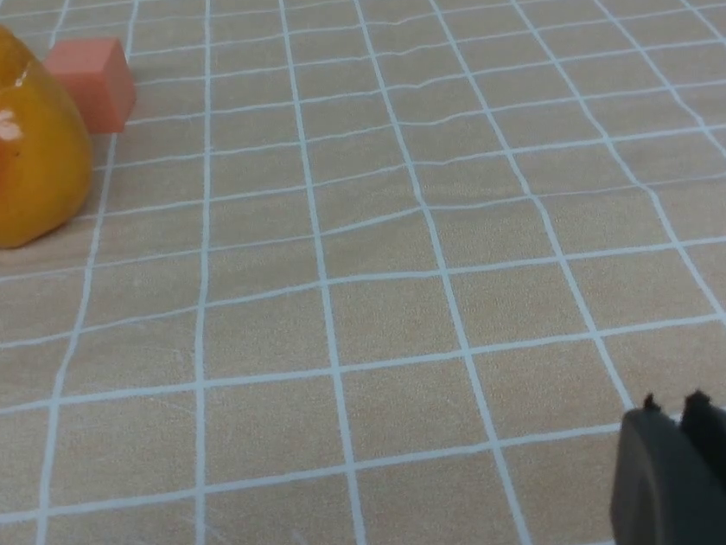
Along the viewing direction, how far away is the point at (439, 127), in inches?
15.6in.
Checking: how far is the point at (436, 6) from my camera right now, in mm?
506mm.
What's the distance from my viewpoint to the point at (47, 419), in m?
0.271m.
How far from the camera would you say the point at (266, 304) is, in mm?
307mm.
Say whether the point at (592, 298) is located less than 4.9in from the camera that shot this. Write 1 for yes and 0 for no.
0
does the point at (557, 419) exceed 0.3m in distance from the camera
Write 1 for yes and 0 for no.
0
